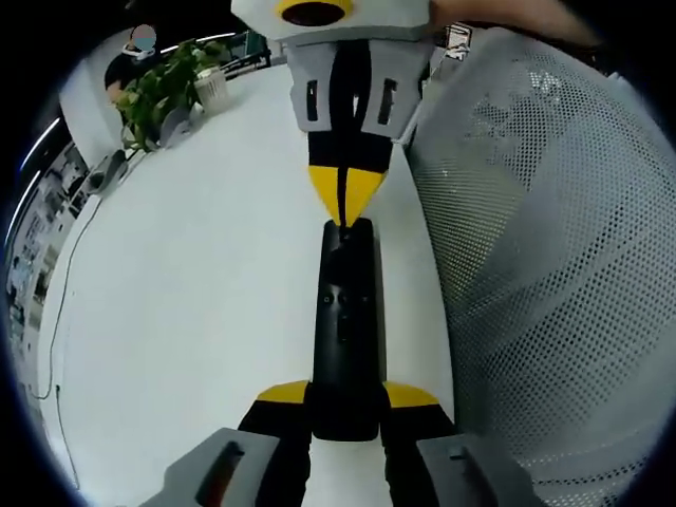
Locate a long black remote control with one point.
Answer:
[342, 317]

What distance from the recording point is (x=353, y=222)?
0.540 feet

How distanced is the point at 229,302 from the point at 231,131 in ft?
1.15

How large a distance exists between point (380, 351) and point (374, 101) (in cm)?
15.1

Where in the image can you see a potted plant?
[168, 89]

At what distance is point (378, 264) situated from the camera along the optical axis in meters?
0.18

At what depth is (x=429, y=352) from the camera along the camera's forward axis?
149 millimetres

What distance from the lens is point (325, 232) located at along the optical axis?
7.00 inches

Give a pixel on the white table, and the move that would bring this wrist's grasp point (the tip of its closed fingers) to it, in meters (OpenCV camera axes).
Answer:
(191,297), offset (-0.146, -0.024, 0.048)

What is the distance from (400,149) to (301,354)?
265mm

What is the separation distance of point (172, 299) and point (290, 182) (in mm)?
181

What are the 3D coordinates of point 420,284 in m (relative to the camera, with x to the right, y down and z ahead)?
(0.058, 0.012, 0.174)

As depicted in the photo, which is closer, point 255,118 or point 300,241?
point 300,241

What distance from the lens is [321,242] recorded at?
0.19 meters

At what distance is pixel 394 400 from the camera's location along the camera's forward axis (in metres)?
0.09

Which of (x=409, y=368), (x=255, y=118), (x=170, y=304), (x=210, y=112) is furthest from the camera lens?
(x=210, y=112)

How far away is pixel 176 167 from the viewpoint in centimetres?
28.6

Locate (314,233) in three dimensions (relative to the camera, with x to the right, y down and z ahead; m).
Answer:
(-0.031, -0.032, 0.199)

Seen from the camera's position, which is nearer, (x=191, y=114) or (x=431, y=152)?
(x=431, y=152)

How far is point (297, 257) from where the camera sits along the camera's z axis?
0.618ft
